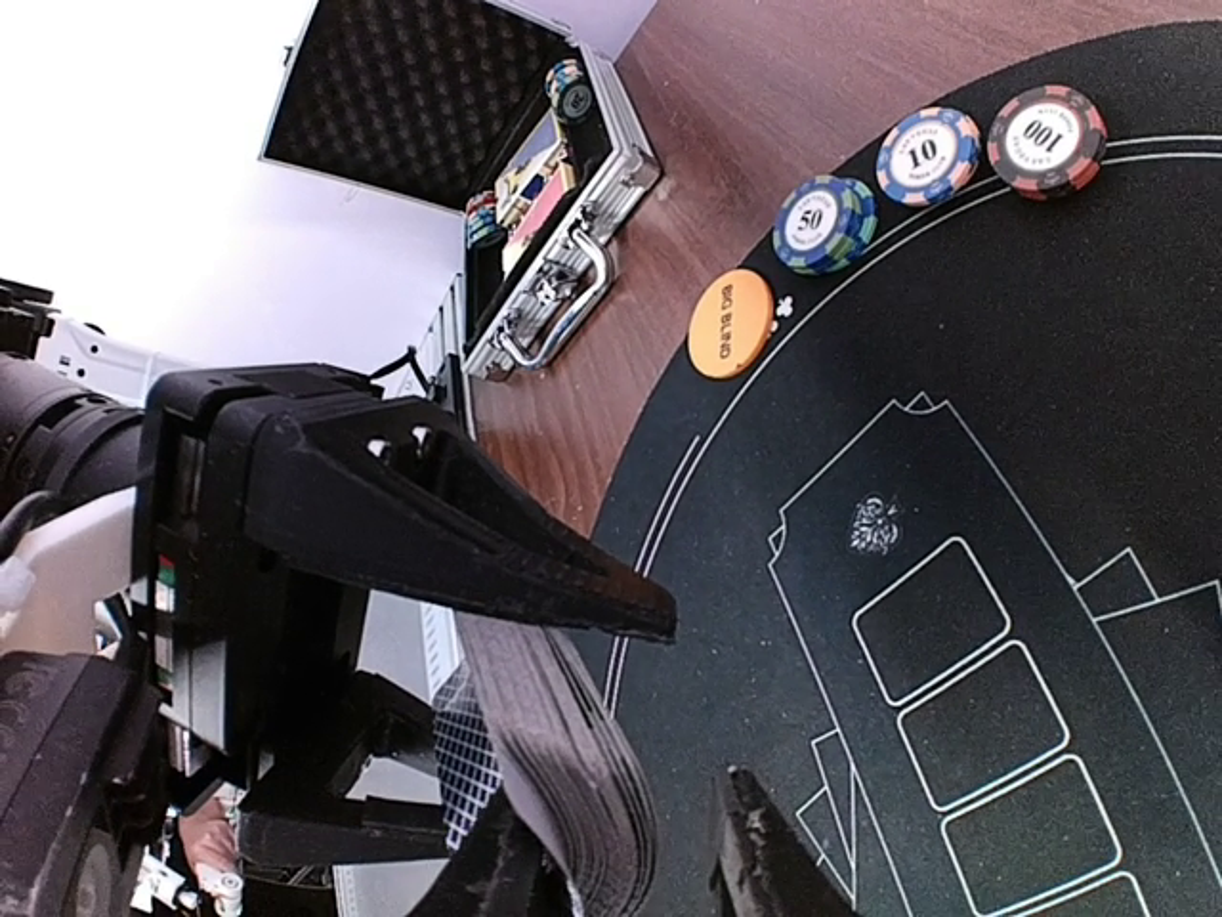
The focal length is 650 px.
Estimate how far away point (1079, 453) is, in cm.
14.2
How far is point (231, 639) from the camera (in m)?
0.098
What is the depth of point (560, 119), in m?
0.442
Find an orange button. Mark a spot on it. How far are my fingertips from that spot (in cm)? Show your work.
Where the fingertips would meet: at (630, 800), depth ≈ 9.2 cm
Orange button: at (732, 323), depth ≈ 26.7 cm
Forward = object depth - fingertip depth = 26.7 - 9.2 = 17.5 cm
Right of the fingertips ≈ 4.6 cm
Down from the fingertips ≈ -10.9 cm
Straight-line distance = sqrt(forward^2 + right^2 + down^2) = sqrt(17.5^2 + 4.6^2 + (-10.9)^2) = 21.1 cm
